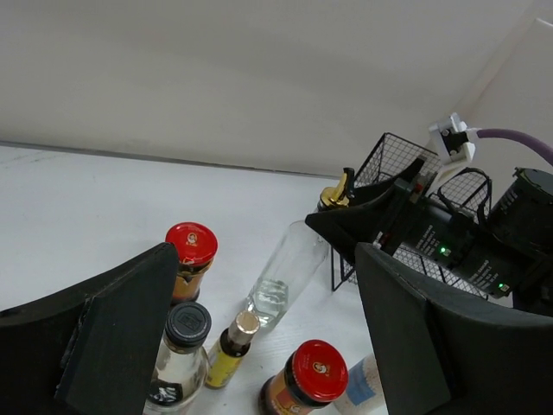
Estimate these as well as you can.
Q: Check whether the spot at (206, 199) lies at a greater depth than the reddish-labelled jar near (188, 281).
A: yes
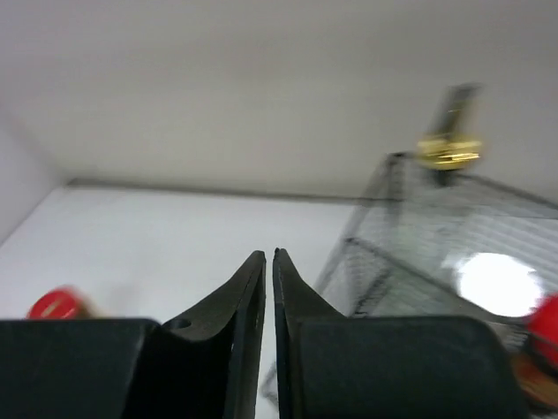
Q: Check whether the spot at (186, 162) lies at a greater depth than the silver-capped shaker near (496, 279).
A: yes
